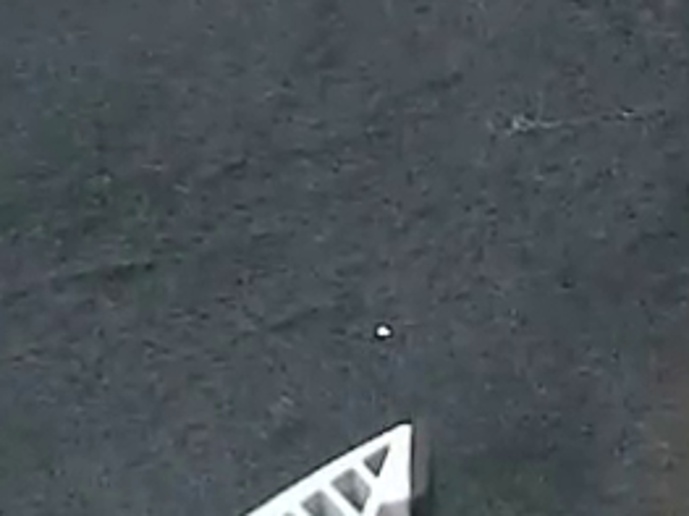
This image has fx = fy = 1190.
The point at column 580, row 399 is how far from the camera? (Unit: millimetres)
I'd say 199 mm.
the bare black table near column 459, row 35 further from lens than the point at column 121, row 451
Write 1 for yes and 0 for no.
1
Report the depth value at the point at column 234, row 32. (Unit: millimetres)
Roughly 237 mm.
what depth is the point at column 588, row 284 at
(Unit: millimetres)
The point at column 588, row 284 sits about 208 mm away.
